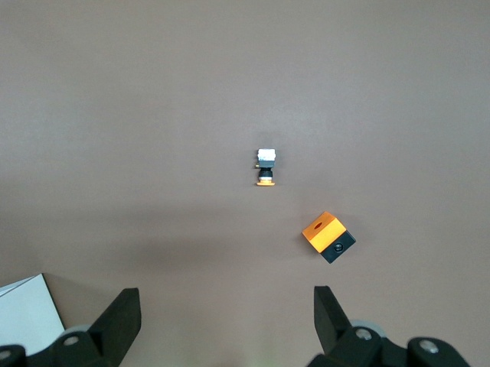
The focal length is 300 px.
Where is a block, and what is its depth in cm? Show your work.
Location: (327, 235)
Opposite edges: (314, 220), (342, 252)
Apparent span = √((342 − 314)² + (252 − 220)²) = 43 px
Real span ≈ 9.0 cm
Distance = focal length × real span ÷ apparent span = 300 × 9.0 ÷ 43 = 62.8 cm
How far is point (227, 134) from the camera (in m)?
0.637
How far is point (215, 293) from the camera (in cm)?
67.1
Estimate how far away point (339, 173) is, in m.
0.650
